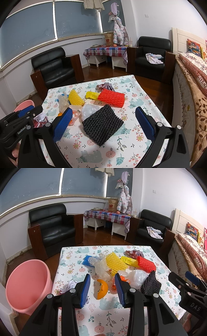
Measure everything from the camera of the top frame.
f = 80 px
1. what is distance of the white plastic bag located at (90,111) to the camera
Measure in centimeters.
21.2 cm.
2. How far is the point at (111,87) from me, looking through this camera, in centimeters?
33.5 cm.
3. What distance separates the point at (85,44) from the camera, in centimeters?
206.4 cm.
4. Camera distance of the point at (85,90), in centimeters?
39.1 cm.
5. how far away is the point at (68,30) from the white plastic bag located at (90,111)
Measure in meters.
2.152 m.
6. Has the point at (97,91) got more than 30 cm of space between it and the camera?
Yes.
